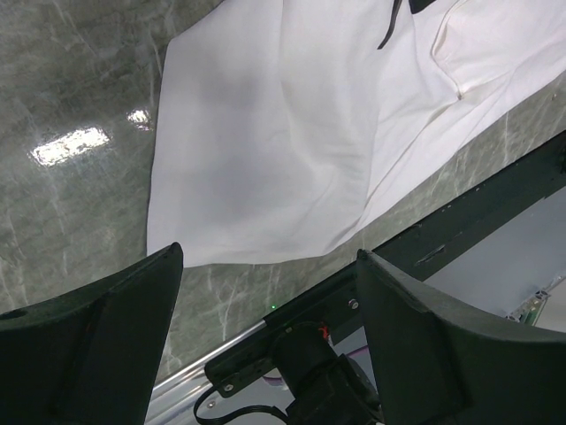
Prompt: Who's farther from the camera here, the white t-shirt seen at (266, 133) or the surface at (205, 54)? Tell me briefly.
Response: The white t-shirt seen at (266, 133).

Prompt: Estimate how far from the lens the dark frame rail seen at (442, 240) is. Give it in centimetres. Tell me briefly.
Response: 47.7 cm, roughly.

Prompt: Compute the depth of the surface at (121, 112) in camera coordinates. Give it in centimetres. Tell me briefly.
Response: It's roughly 21.1 cm from the lens.

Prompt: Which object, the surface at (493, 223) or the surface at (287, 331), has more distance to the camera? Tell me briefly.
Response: The surface at (493, 223) is deeper.

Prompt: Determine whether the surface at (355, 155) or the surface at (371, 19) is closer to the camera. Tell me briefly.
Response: The surface at (371, 19), I think.

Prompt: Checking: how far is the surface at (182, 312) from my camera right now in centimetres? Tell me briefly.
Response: Somewhere near 31.7 cm.

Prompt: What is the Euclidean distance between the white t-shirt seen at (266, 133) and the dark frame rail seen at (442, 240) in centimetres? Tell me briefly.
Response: Roughly 33.0 cm in a straight line.

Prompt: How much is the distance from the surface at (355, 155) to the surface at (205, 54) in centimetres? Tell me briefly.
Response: About 16.5 cm apart.

